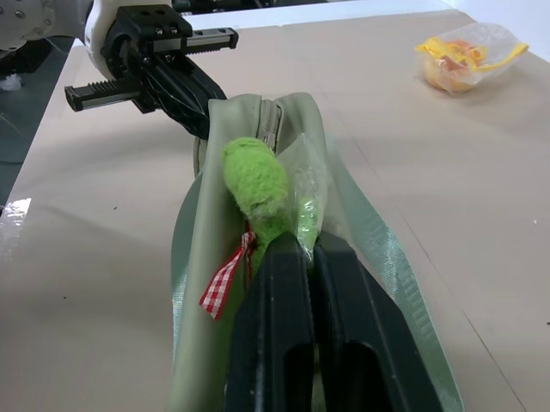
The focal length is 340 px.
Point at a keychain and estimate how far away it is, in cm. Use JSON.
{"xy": [258, 184], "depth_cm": 9.7}
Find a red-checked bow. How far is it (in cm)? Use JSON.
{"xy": [222, 277], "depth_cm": 9.0}
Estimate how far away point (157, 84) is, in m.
0.185
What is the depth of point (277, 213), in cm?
9.5
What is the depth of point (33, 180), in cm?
35.4
